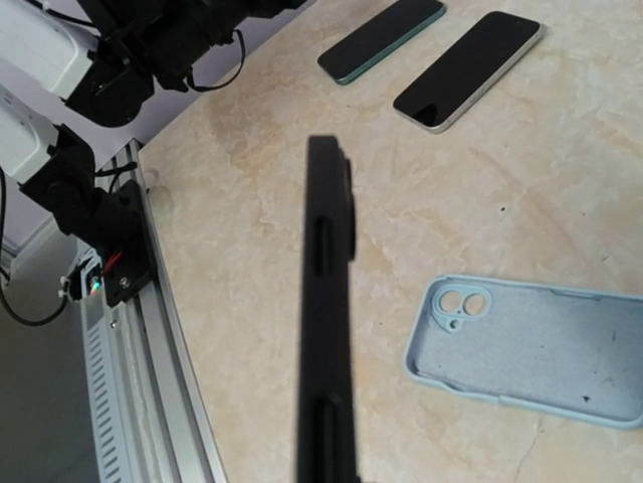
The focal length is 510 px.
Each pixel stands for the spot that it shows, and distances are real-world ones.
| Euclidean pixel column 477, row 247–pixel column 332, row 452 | 0.309 meters. |
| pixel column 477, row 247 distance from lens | 0.350 meters. |
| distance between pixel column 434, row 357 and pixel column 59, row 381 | 0.415 meters. |
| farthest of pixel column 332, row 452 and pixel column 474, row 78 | Pixel column 474, row 78. |
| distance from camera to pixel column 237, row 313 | 0.437 meters. |
